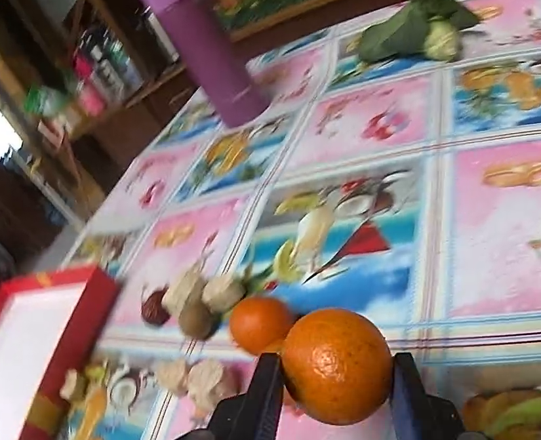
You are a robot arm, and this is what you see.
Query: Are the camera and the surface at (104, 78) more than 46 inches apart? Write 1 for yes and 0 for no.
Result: 1
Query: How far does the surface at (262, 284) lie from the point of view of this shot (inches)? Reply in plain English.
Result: It's 10.0 inches away.
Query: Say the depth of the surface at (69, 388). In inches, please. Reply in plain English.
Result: Approximately 10.5 inches.
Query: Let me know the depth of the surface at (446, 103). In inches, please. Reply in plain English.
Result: 11.9 inches.
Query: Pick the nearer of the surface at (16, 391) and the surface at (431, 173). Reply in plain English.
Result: The surface at (431, 173) is closer to the camera.
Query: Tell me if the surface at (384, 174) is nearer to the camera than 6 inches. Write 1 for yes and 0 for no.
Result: 0
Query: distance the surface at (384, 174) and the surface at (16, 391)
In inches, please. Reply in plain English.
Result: About 15.3 inches apart.
